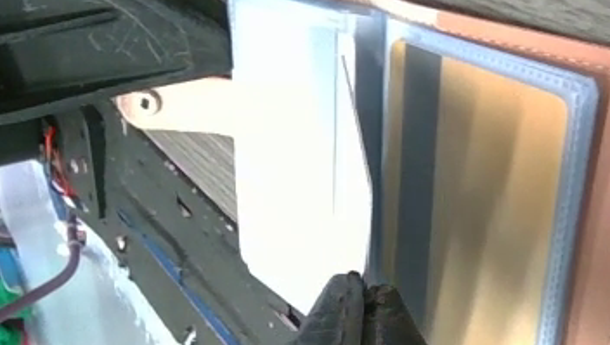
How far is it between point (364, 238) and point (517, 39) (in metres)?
0.071

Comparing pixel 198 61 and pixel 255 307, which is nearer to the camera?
pixel 198 61

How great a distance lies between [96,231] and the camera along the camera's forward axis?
474 millimetres

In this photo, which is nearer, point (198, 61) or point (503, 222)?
point (503, 222)

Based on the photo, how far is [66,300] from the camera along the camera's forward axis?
63.5 centimetres

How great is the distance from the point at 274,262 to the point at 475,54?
4.32 inches

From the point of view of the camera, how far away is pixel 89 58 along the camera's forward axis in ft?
0.761

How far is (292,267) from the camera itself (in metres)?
0.229

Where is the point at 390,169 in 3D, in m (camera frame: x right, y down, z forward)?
(0.021, -0.001, 0.181)

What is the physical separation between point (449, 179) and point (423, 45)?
3.0 centimetres

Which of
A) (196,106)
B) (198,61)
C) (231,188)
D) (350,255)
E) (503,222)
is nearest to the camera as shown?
(503,222)

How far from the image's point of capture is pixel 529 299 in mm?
150

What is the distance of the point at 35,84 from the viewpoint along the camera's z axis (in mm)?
236

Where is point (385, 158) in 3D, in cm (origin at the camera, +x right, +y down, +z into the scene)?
(2.0, -0.3, 18.2)

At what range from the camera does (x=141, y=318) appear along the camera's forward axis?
0.444 m

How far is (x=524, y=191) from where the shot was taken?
0.146 m

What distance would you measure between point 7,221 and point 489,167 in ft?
2.468

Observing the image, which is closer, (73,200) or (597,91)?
(597,91)

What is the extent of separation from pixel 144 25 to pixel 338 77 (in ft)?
0.226

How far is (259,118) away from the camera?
8.72 inches

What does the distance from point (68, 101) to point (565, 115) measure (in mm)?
155

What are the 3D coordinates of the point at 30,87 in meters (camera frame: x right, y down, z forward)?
(-0.082, -0.025, 0.237)

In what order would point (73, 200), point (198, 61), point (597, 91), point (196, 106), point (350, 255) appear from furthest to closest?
1. point (73, 200)
2. point (196, 106)
3. point (198, 61)
4. point (350, 255)
5. point (597, 91)
